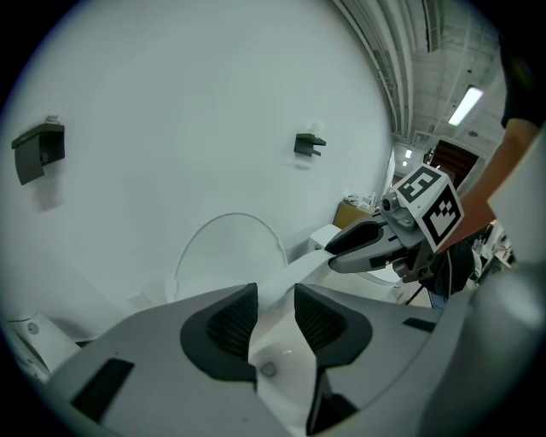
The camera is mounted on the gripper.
| the lid at (229,257) range from camera (mm) | 283 |
| foreground pick, point (393,231) vs point (324,332) | point (324,332) |
| closer: point (383,133) or point (166,256) | point (166,256) |
| nearest to cam (point (172,294)|point (178,222)) | point (172,294) |
| estimated depth of point (261,265) (mm) | 358 |
| dist point (324,332) to the lid at (229,257) (mm) | 261 |
| line length point (178,222) to point (172,294) (mm) | 308 |
